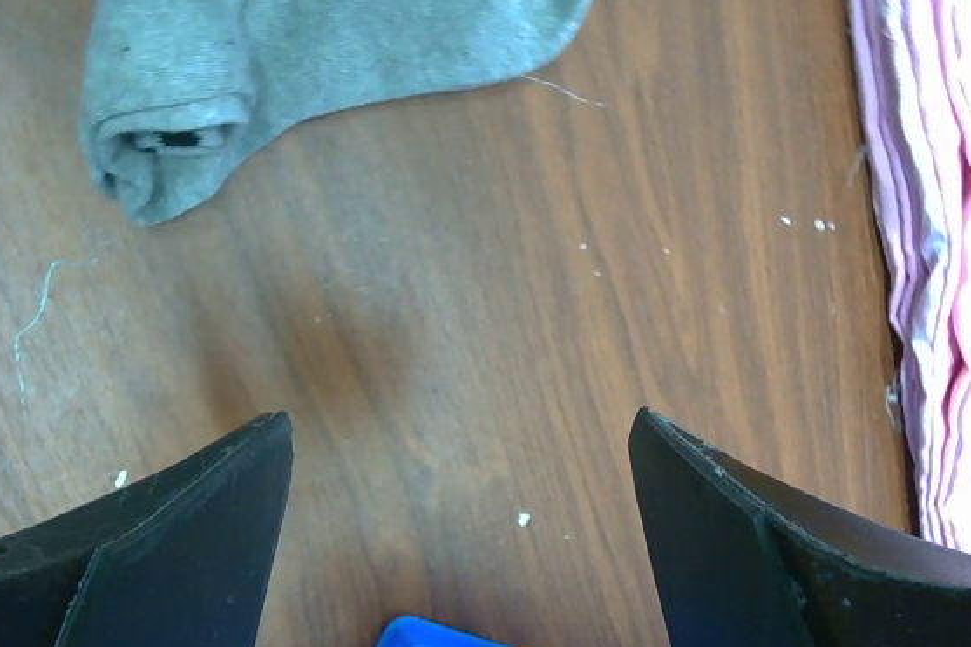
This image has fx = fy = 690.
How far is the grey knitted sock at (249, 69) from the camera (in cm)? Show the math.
Physical size ≈ 13.6 cm
Opposite edges: (88, 69), (534, 69)
Apparent size = 534 - 88 = 446 px
Distance = focal length * physical size / apparent size = 690 * 13.6 / 446 = 21.0 cm
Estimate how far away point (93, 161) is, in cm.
17.1
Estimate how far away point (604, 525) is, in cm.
27.4
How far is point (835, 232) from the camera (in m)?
0.298
